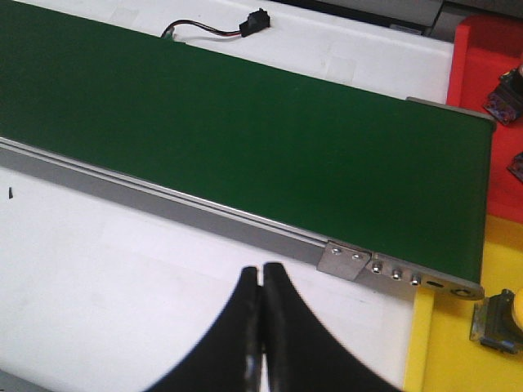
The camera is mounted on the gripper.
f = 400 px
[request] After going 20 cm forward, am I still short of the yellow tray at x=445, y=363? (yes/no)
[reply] no
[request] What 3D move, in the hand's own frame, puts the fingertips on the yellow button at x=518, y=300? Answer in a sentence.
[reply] The fingertips will meet the yellow button at x=518, y=300 after a gripper-frame move of 6.7 in right, 3.8 in down and 5.2 in forward.
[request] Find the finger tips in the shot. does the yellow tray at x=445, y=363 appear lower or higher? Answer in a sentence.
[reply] In the shot, the yellow tray at x=445, y=363 appears lower than the finger tips.
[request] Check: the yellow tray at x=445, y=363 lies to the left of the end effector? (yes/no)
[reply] no
